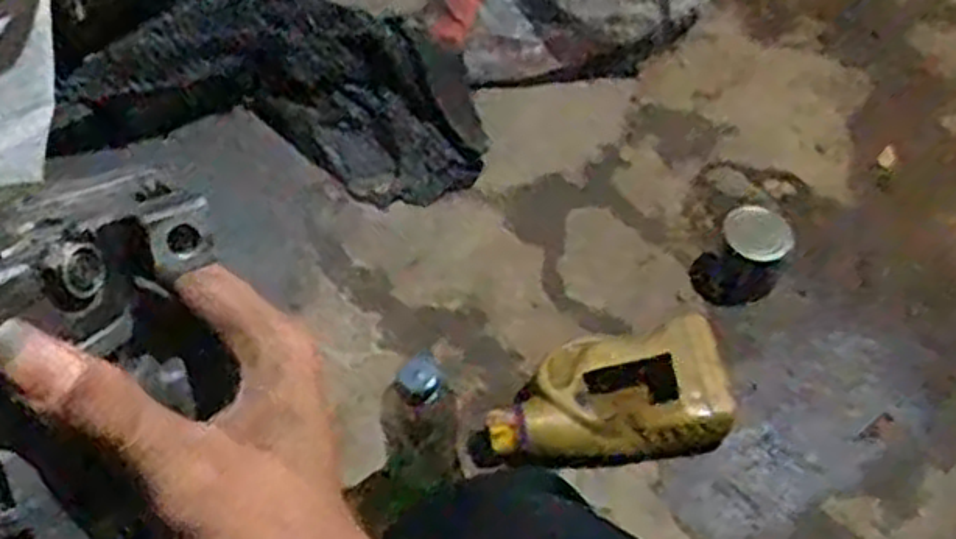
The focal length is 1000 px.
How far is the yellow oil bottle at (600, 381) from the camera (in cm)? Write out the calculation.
Edge pixels: (466, 446), (732, 388)
Physical size ≈ 25.3 cm
Apparent size = √((732 − 466)² + (446 − 388)²) = 272 px
Depth = focal length × physical size / apparent size = 1000 × 25.3 / 272 = 93.0 cm
